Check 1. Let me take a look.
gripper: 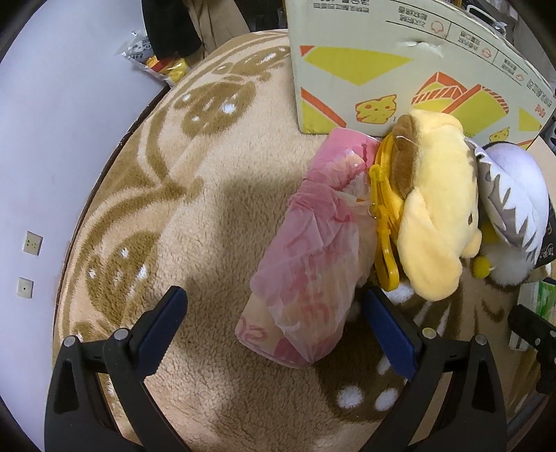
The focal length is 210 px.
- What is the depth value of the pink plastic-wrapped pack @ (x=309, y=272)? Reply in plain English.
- The camera sees the pink plastic-wrapped pack @ (x=309, y=272) at a depth of 3.5 inches.
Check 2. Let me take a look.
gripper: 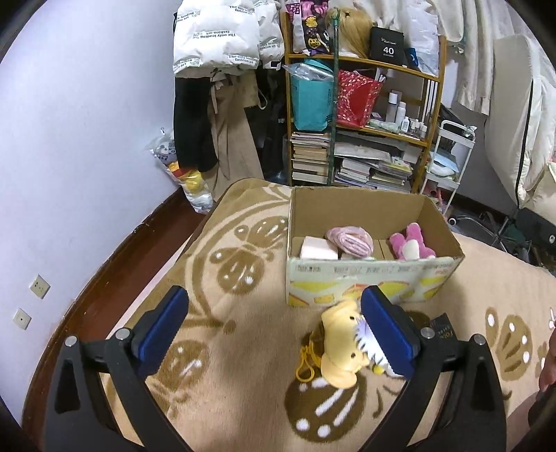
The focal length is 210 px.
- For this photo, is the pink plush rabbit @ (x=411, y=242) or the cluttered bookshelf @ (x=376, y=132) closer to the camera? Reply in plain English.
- Between the pink plush rabbit @ (x=411, y=242) and the cluttered bookshelf @ (x=376, y=132), the one more in the foreground is the pink plush rabbit.
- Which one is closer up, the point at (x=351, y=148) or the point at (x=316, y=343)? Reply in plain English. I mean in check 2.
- Between the point at (x=316, y=343) and the point at (x=351, y=148), the nearer to the camera turns out to be the point at (x=316, y=343).
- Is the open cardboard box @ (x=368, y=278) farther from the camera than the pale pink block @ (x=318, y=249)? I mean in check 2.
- No.
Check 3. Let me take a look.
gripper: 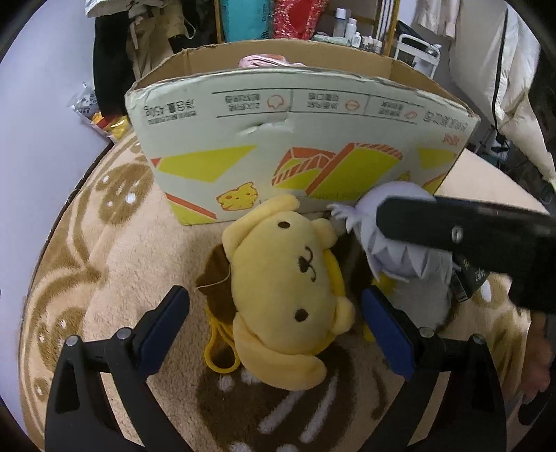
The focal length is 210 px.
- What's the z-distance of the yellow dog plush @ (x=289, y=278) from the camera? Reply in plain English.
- The yellow dog plush @ (x=289, y=278) lies at roughly 3.8 inches from the camera.
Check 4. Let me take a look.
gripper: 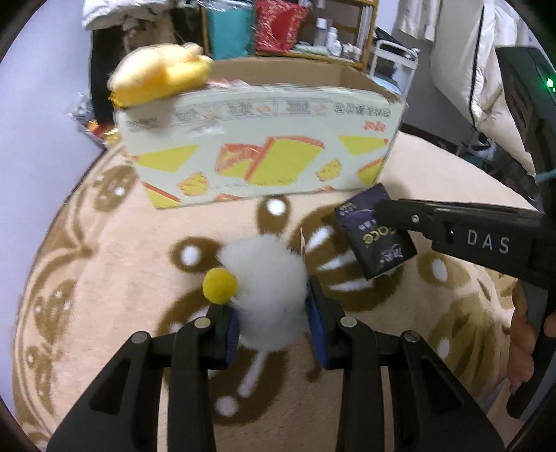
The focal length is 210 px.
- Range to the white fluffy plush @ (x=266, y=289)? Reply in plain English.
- Seen from the camera, the white fluffy plush @ (x=266, y=289) lies at a depth of 3.5 inches.
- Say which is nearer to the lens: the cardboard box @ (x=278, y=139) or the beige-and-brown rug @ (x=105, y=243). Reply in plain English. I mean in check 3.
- Of the cardboard box @ (x=278, y=139) and the beige-and-brown rug @ (x=105, y=243), nearest the camera position is the cardboard box.
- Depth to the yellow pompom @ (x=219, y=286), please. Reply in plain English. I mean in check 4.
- Looking through the camera, the yellow pompom @ (x=219, y=286) is about 3.4 inches away.
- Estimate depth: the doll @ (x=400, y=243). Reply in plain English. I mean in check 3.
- The camera sees the doll @ (x=400, y=243) at a depth of 3.3 inches.
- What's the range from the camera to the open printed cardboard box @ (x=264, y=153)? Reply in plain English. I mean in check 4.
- The range from the camera to the open printed cardboard box @ (x=264, y=153) is 6.6 inches.
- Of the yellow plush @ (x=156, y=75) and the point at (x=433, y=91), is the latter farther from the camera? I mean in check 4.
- Yes.
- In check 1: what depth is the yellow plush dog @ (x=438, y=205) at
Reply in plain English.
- In camera coordinates, the yellow plush dog @ (x=438, y=205) has a depth of 2.9 inches.
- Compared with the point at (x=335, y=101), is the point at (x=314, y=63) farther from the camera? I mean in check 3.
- Yes.
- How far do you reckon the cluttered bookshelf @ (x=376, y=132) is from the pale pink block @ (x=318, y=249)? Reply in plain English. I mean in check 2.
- The vector from the cluttered bookshelf @ (x=376, y=132) to the pale pink block @ (x=318, y=249) has a length of 31.3 inches.
